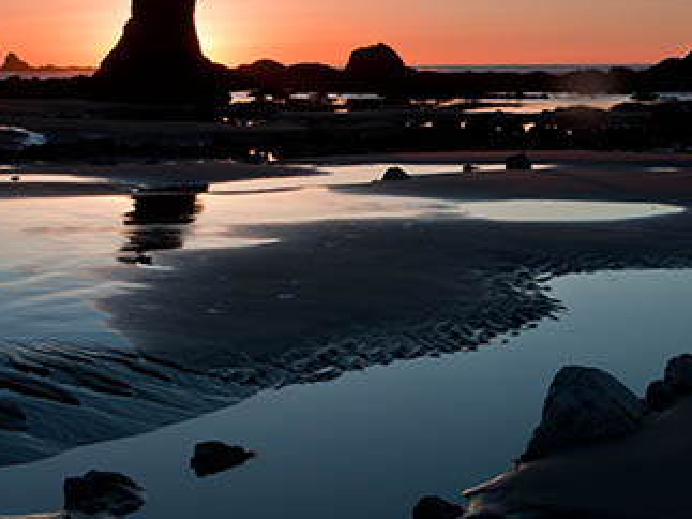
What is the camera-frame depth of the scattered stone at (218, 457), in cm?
549.6
